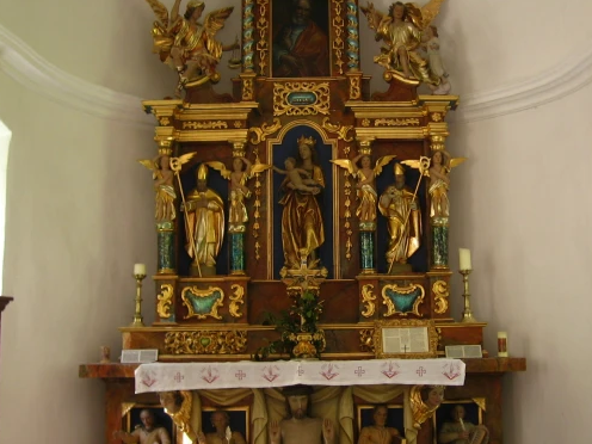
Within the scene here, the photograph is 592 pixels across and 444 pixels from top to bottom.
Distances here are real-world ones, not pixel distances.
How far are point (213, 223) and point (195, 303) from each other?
2.63 ft

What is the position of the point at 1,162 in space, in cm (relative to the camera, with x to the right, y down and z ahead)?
(-249, -50, 763)

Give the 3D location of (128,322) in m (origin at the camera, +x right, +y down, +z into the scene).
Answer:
(-1.67, 1.00, 8.93)

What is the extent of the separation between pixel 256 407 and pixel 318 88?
3.43 meters

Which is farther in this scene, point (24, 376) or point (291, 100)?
point (291, 100)

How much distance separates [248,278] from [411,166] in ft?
6.42

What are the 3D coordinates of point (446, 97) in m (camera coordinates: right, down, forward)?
(1.48, -1.22, 8.67)

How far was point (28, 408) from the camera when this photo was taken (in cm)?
758

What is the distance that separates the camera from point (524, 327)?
27.7 ft

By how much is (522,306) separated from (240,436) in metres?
3.02

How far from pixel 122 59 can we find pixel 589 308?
5.20 meters

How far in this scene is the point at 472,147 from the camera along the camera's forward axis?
30.1 feet

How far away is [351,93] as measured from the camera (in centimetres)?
897

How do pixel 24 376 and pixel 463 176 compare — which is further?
pixel 463 176

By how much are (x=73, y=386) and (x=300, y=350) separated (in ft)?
7.02

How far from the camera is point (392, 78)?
8.93 m

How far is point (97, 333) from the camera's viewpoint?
8.59 meters

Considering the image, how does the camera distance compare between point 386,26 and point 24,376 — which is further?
point 386,26

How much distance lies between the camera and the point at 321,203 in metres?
9.00

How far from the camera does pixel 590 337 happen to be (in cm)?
759

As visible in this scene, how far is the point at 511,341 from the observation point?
8.59 m
